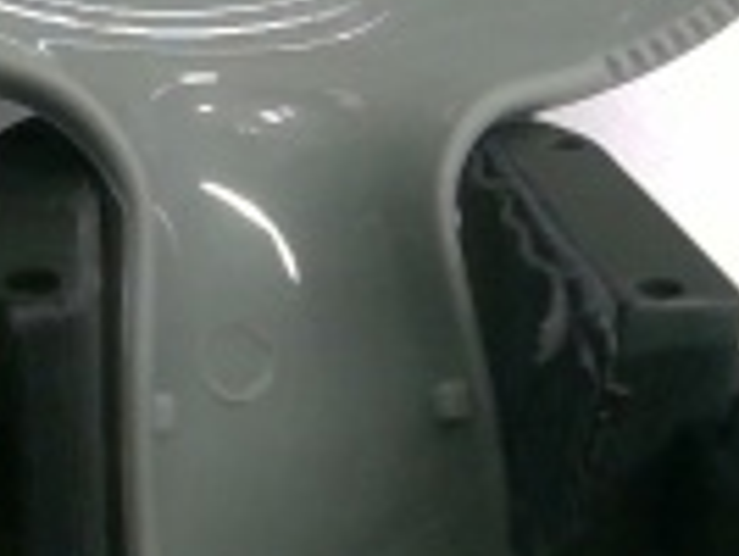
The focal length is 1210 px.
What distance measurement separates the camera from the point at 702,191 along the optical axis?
0.199 meters

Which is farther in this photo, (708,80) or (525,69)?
(708,80)

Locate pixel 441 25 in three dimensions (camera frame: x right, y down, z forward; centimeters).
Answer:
(0.7, -2.6, 12.6)

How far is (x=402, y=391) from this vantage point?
3.85 inches

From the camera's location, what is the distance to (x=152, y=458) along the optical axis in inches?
3.53

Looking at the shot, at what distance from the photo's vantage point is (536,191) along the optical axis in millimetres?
101

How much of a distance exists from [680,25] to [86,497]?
76 mm

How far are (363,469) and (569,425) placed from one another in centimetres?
1.6

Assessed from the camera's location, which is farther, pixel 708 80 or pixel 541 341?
pixel 708 80

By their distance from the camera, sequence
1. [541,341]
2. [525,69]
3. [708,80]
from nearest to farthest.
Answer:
1. [541,341]
2. [525,69]
3. [708,80]

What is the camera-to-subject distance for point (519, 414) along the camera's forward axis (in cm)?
9.5

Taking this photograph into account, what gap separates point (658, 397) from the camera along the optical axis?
0.279ft

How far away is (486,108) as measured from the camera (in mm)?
109

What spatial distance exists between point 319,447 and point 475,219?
0.024 m

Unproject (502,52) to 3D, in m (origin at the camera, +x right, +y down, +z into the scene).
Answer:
(0.012, -0.022, 0.120)

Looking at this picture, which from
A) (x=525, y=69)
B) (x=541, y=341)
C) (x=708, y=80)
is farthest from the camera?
(x=708, y=80)

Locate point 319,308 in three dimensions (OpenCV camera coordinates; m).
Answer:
(-0.004, 0.003, 0.100)

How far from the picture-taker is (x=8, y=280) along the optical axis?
8.2cm

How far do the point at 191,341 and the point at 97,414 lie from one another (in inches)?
0.54

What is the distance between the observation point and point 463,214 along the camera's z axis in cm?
10.7

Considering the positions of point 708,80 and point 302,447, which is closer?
point 302,447

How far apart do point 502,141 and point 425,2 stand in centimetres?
2.9
